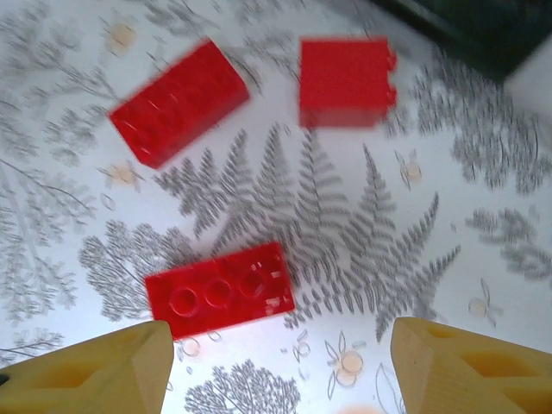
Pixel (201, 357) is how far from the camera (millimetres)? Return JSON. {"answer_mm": 171}
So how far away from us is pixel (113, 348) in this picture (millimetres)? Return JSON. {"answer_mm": 74}
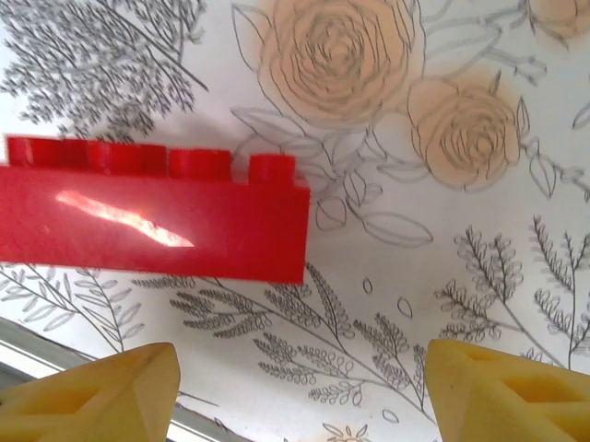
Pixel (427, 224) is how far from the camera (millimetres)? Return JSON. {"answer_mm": 98}
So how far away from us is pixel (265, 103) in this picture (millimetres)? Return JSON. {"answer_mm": 92}
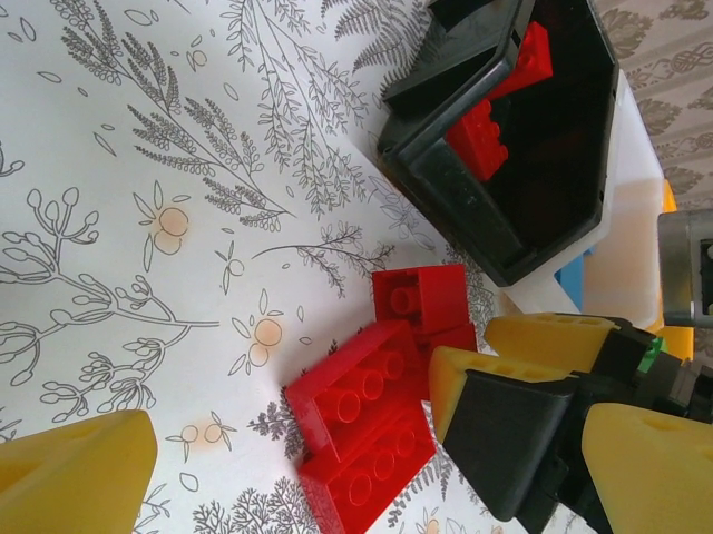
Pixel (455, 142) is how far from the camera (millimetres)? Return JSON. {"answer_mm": 268}
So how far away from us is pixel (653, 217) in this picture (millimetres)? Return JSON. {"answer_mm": 345}
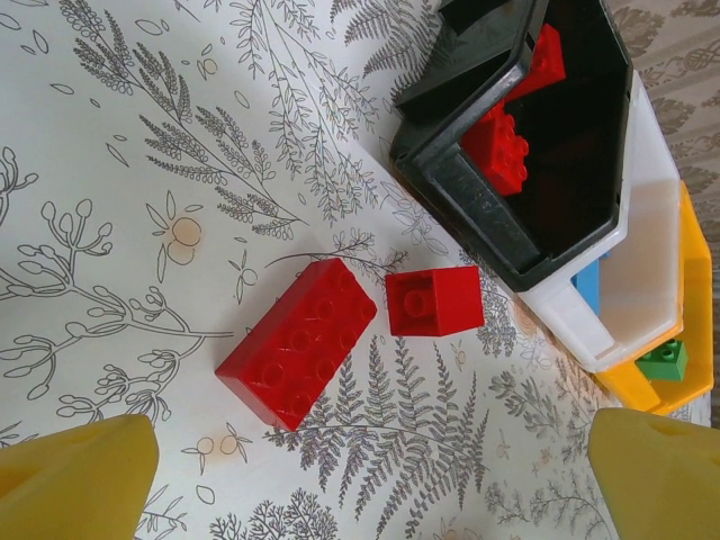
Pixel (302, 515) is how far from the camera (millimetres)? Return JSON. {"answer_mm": 179}
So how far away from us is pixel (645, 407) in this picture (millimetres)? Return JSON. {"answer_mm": 373}
